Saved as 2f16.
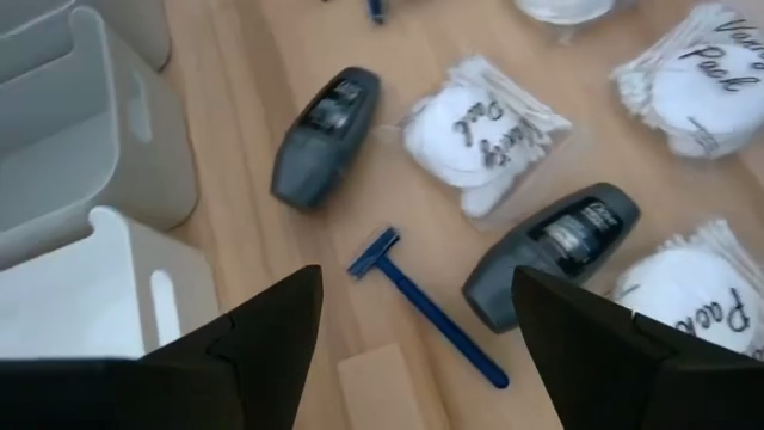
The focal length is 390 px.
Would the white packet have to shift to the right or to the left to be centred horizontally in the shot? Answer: left
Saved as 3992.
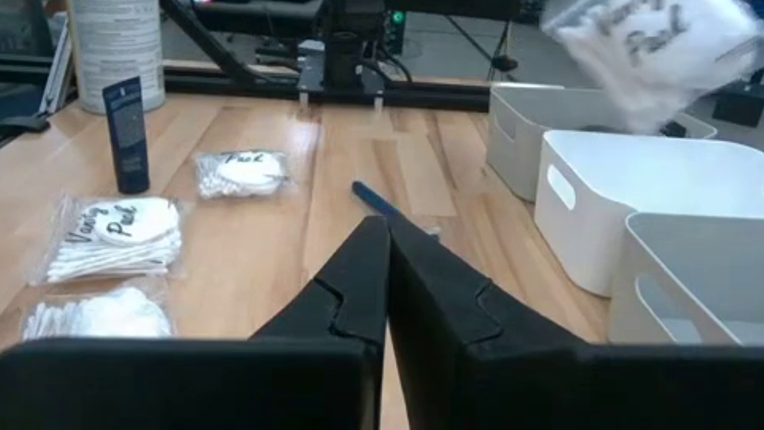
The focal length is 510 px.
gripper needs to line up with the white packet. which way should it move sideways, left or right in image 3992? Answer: right
